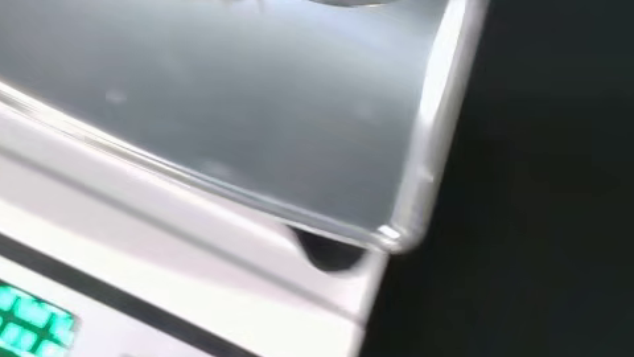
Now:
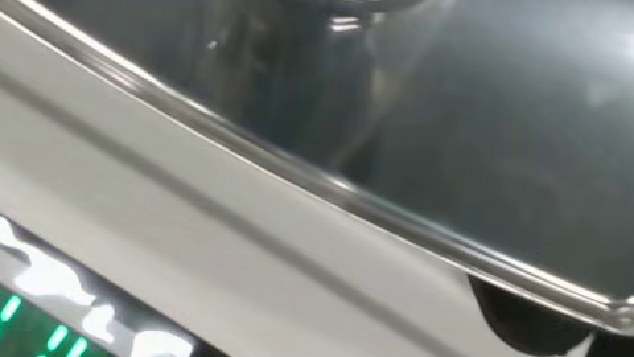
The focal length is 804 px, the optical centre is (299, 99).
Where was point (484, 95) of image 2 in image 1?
[291, 122]
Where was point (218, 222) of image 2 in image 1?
[131, 221]
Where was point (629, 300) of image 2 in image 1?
[382, 230]
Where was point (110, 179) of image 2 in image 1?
[57, 202]
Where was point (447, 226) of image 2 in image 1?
[273, 201]
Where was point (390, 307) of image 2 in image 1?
[246, 260]
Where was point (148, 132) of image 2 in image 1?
[79, 170]
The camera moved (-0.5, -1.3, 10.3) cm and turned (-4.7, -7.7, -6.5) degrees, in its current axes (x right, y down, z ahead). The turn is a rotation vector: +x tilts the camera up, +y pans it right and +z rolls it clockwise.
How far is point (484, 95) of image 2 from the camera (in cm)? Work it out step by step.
In image 1: (291, 122)
Lens distortion: small
Without the rotation = (291, 122) rotated by (4.7, 7.7, 6.5) degrees = (401, 61)
Disparity in x = 401 − 484 = -83 px
Pixels from centre = 401 − 299 = 102 px
Depth = (focal length × move right − pixels from centre × move ahead) ÷ disparity = (804 × (-0.5) − 102 × 10.3) ÷ (-83) = (-402 − 1050.6) ÷ (-83) = -1452.6 ÷ (-83) = 17.5 cm
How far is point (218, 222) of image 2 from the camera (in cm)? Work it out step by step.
In image 1: (131, 221)
Lens distortion: small
Without the rotation = (131, 221) rotated by (4.7, 7.7, 6.5) degrees = (233, 139)
Disparity in y = 139 − 222 = -83 px
Pixels from centre = 139 − 99 = 40 px
Depth = (focal length × move down − pixels from centre × move ahead) ÷ disparity = (804 × (-1.3) − 40 × 10.3) ÷ (-83) = (-1045.2 − 412) ÷ (-83) = -1457.2 ÷ (-83) = 17.6 cm
